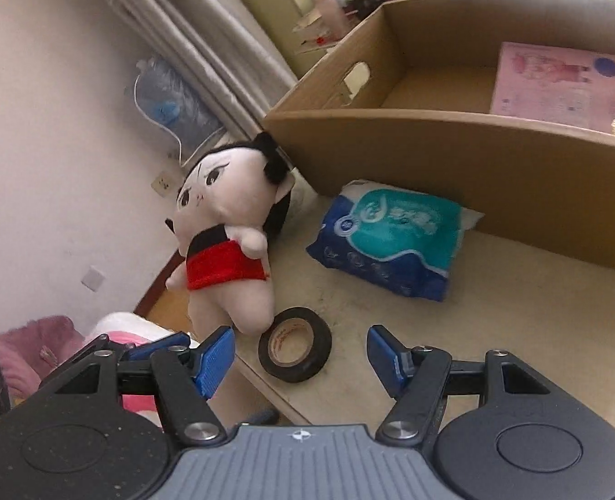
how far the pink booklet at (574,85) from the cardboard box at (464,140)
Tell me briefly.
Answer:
roughly 228mm
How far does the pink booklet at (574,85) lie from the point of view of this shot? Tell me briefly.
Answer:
The pink booklet at (574,85) sits about 246mm away.
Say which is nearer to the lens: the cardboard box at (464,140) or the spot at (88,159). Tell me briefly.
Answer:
The cardboard box at (464,140) is the nearer one.
